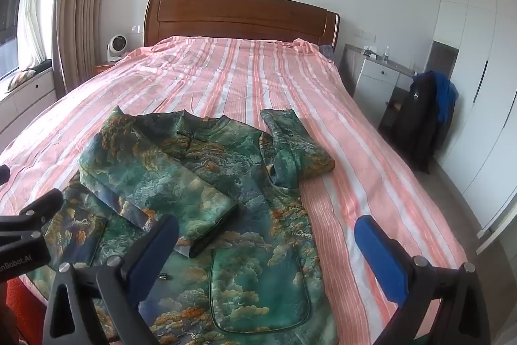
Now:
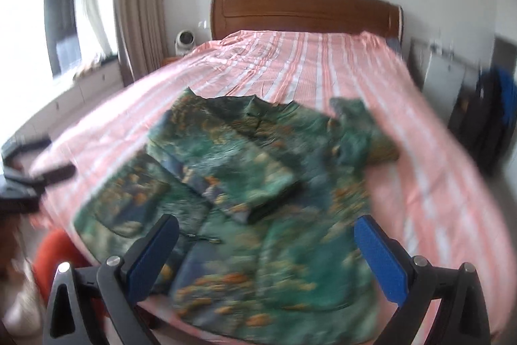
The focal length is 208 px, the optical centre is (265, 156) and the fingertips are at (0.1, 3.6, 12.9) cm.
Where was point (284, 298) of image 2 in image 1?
[244, 324]
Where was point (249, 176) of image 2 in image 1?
[185, 205]
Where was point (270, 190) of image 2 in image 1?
[208, 219]
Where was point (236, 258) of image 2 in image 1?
[187, 292]
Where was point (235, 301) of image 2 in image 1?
[198, 334]
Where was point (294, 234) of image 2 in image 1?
[239, 262]
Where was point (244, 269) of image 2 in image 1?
[198, 302]
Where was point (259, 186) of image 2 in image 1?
[196, 215]
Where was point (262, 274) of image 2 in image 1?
[216, 305]
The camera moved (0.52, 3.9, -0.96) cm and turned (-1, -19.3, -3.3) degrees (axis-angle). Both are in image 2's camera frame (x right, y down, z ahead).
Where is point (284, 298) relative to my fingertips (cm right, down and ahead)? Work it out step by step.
In image 1: (244, 324)
Lens distortion: too large to triangulate
Depth by eye ≈ 22.7 cm
Right of the camera ≈ 2.6 cm
Down from the camera ≈ 18.7 cm
Offset = (right, down, depth) - fingertips = (2.6, 18.7, 22.7) - (0.1, 3.6, 12.9) = (2.5, 15.1, 9.8) cm
Between the fingers? no
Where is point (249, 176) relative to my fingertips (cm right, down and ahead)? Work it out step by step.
In image 1: (185, 205)
Lens distortion: too large to triangulate
Depth by eye ≈ 38.5 cm
Right of the camera = (x - centre x) × depth / focal length = (249 - 265) × 38.5 / 208 = -3.0 cm
Down from the camera = (y - centre y) × depth / focal length = (176 - 156) × 38.5 / 208 = 3.7 cm
Offset = (right, down, depth) - fingertips = (-3.0, 3.7, 38.5) - (0.1, 3.6, 12.9) = (-3.1, 0.1, 25.6) cm
Between the fingers? no
